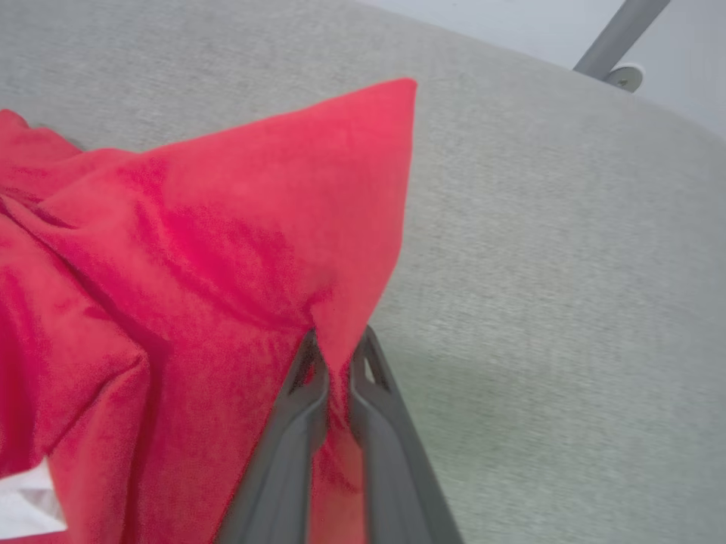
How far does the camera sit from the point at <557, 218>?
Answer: Close to 22.5 cm.
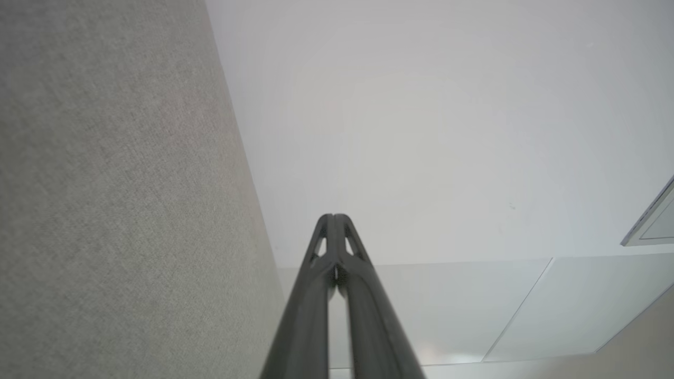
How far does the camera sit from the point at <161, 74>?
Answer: Close to 20.0 cm.
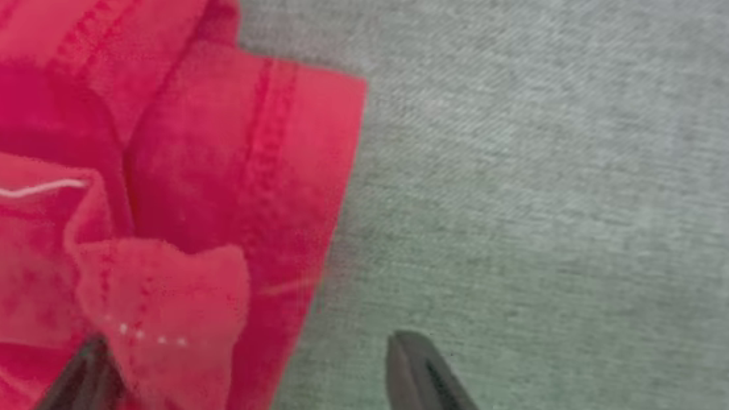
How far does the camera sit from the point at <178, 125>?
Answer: Close to 10.9 cm.
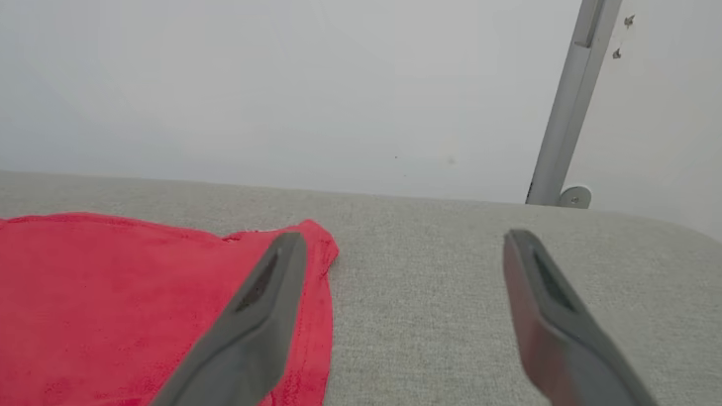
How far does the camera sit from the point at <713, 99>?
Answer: Close to 57.2 cm.
